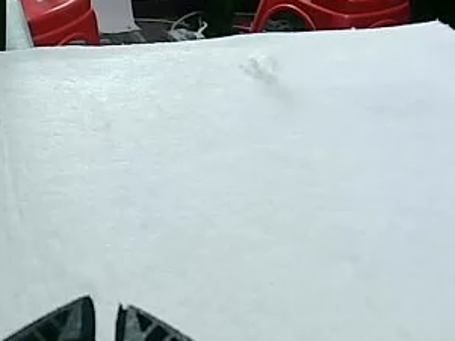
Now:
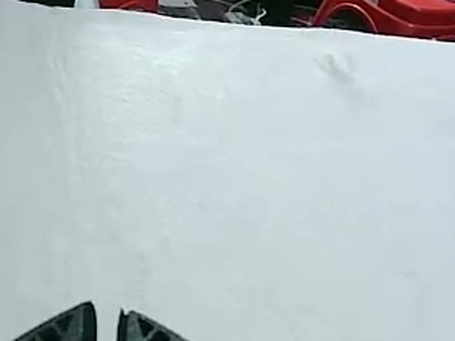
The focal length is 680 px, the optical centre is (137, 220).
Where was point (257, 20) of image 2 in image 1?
[200, 33]
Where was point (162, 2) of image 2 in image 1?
[103, 30]
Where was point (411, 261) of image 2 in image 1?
[354, 247]
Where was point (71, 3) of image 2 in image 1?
[3, 47]
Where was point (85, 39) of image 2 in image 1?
[12, 81]
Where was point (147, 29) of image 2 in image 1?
[72, 61]
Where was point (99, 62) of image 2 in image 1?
[28, 101]
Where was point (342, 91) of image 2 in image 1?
[270, 92]
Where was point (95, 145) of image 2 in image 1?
[32, 182]
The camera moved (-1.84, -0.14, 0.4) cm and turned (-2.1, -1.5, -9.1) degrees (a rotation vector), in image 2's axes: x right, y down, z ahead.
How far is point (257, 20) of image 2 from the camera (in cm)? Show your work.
Same point in image 1: (200, 33)
Lens distortion: small
With the camera's turn undone = (200, 33) rotated by (2.1, 1.5, 9.1) degrees = (250, 19)
Disparity in x = 250 - 257 = -7 px, too small to triangulate
Depth: about 191.9 cm
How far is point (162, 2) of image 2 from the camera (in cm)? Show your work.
Same point in image 1: (103, 30)
Lens distortion: small
With the camera's turn undone = (103, 30) rotated by (2.1, 1.5, 9.1) degrees = (153, 1)
Disparity in x = 153 - 162 = -9 px, too small to triangulate
Depth: about 187.1 cm
